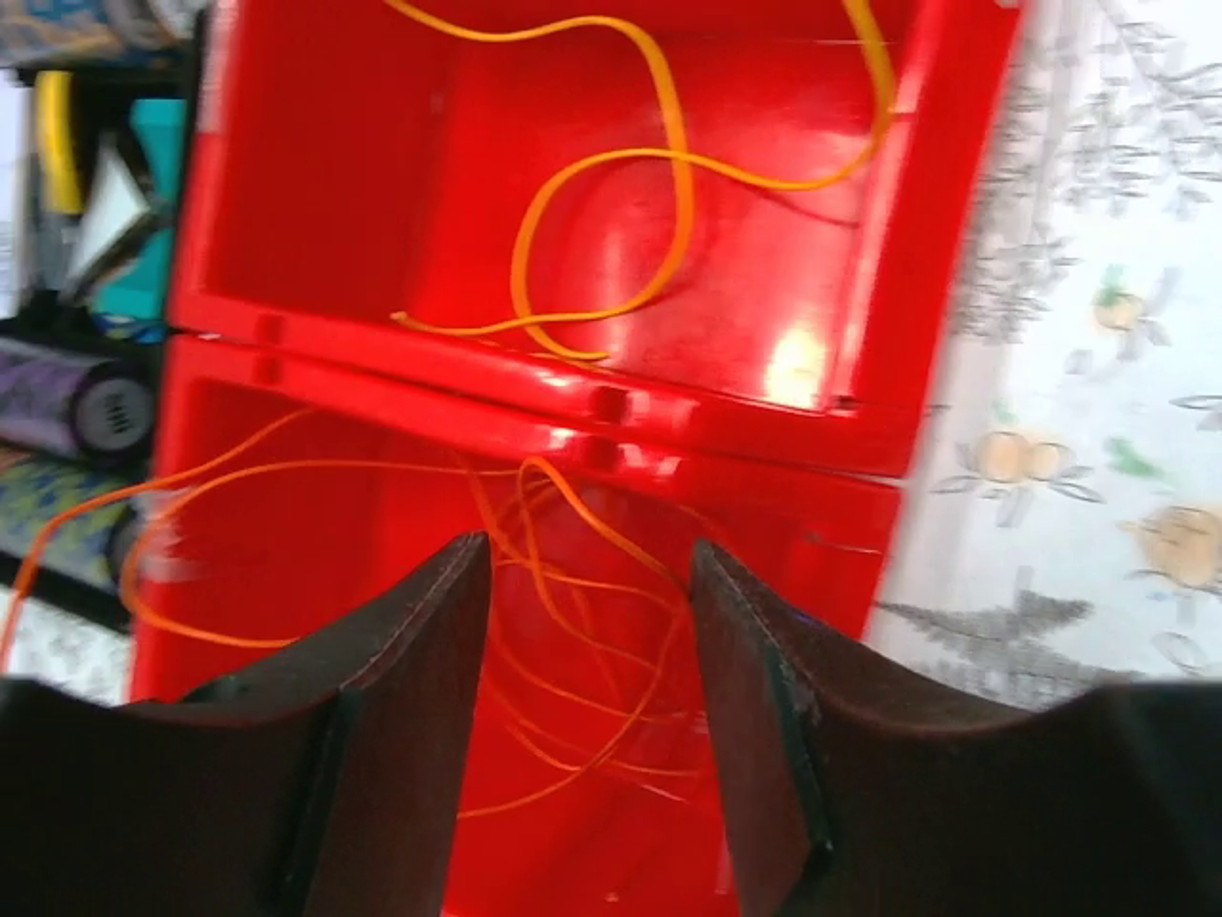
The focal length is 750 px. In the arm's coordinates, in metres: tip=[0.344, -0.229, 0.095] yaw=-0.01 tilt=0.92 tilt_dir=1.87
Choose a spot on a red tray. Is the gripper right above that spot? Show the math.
Red tray: pixel (375, 151)
Going straight down, the gripper lands at: (686, 523)
Gap right in the image ≈ -0.088 m
Gap up in the image ≈ 0.109 m
Image right, in the arm's axes = (cos(yaw), sin(yaw)) = (cos(-0.01), sin(-0.01)) = (1.000, -0.010)
Image up, in the arm's axes = (-sin(yaw), cos(yaw)) = (0.010, 1.000)
Move = gap right * image right + gap up * image up = -0.088 * (1.000, -0.010) + 0.109 * (0.010, 1.000) = (-0.087, 0.110) m
Target = tip + move = (0.344, -0.229) + (-0.087, 0.110) = (0.257, -0.119) m
Distance to move = sqrt((-0.087)^2 + 0.110^2) = 0.140 m
Lined up (within 0.02 m)? 0.140 >= 0.02, so no
